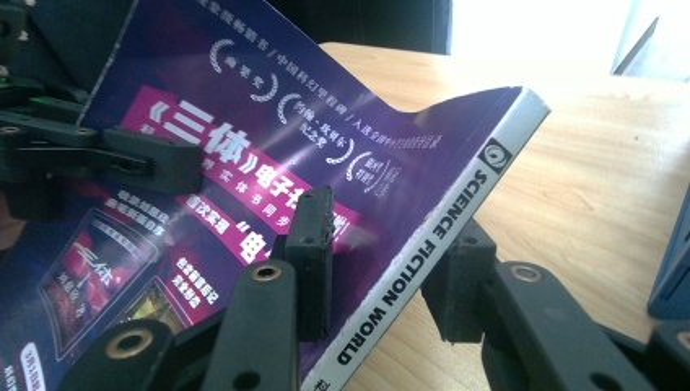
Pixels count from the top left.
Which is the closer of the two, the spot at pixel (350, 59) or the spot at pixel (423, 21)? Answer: spot at pixel (350, 59)
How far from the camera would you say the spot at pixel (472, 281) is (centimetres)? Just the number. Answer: 7.4
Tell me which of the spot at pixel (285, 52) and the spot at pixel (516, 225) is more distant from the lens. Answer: spot at pixel (516, 225)
